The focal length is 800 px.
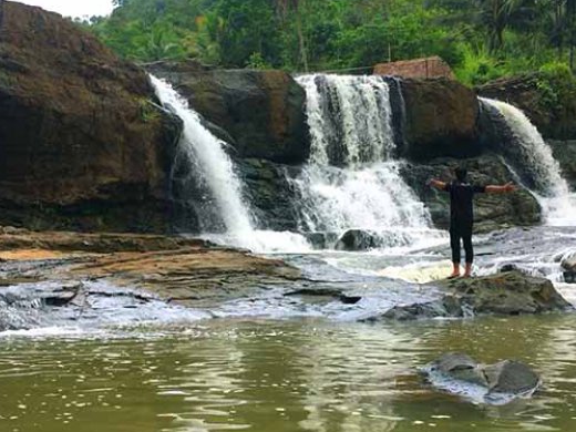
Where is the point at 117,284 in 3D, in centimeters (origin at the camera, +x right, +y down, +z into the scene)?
(-208, 83, 972)

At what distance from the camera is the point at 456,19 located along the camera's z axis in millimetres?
54113

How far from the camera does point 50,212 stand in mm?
19376

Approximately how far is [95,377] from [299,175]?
19520 mm

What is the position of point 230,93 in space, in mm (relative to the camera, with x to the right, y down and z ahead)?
(-1776, -3810, 24865)

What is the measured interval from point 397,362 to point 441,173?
2215 centimetres

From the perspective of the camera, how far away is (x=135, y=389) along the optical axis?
460cm

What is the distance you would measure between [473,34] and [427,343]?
49.1m

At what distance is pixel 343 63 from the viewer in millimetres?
45680

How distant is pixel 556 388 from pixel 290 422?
179cm

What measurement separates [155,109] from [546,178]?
15.5 metres

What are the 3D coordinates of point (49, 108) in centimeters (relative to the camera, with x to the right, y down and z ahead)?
(-563, -255, 1868)

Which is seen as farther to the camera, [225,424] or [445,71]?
[445,71]

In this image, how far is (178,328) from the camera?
779 cm

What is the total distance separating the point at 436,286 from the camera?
405 inches

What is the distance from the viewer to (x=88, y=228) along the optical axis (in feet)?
65.6

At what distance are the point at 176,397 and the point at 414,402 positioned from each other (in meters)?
1.29

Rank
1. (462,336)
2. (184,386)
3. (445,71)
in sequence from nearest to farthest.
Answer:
(184,386) < (462,336) < (445,71)

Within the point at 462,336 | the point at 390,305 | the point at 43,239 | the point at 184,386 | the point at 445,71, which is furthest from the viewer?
the point at 445,71

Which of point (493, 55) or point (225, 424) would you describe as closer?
point (225, 424)

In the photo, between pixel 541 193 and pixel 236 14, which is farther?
pixel 236 14

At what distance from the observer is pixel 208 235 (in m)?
20.6

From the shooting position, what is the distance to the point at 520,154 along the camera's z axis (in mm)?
29697
